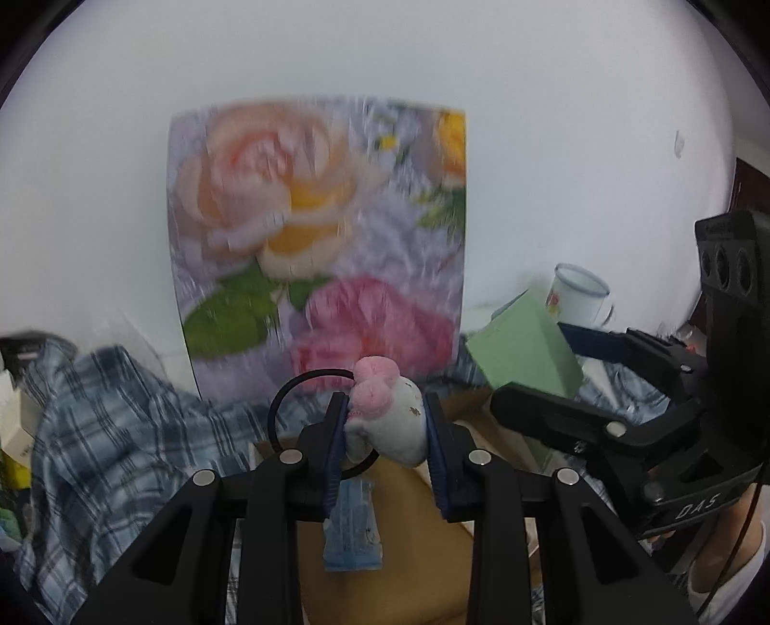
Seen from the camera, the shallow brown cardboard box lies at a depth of 165 mm.
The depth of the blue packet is 164 mm.
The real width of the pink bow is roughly 13 mm.
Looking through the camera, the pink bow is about 97 mm away.
